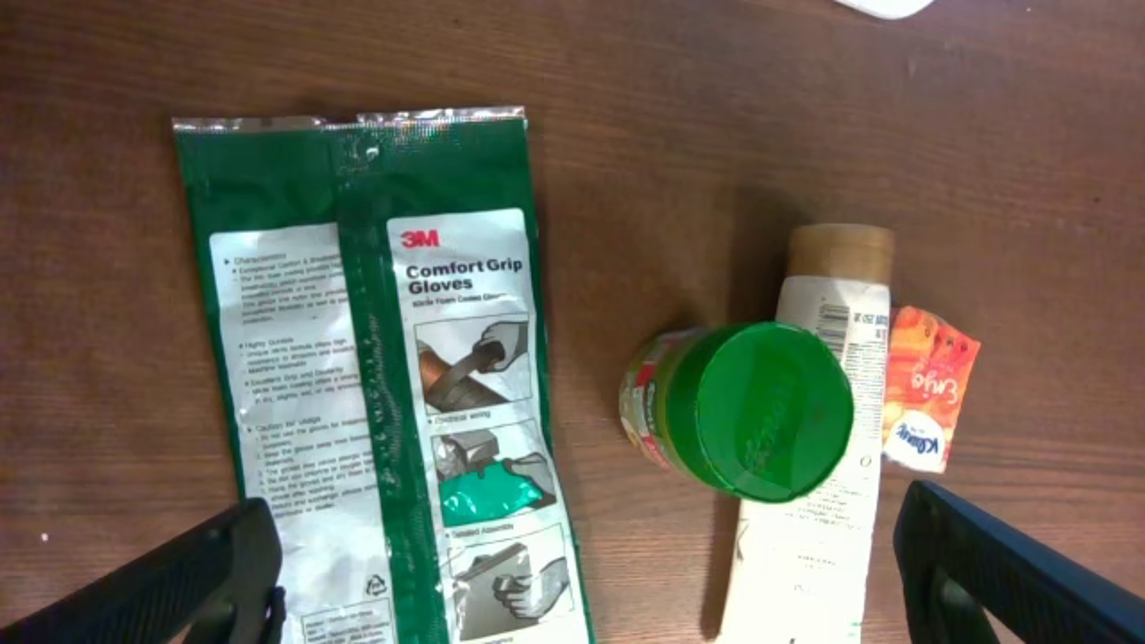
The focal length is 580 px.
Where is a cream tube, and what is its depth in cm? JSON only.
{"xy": [797, 591], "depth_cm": 27.6}
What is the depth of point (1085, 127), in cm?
37.5
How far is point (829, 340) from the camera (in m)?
0.264
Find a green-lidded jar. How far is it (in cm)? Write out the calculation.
Pixel: (737, 405)
Opposite edges: (737, 326), (737, 494)
Size in the image = 494 - 326 = 168 px
Physical size ≈ 5.9 cm
Distance = focal length * physical size / size in the image = 580 * 5.9 / 168 = 20.4 cm
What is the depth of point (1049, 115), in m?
0.368
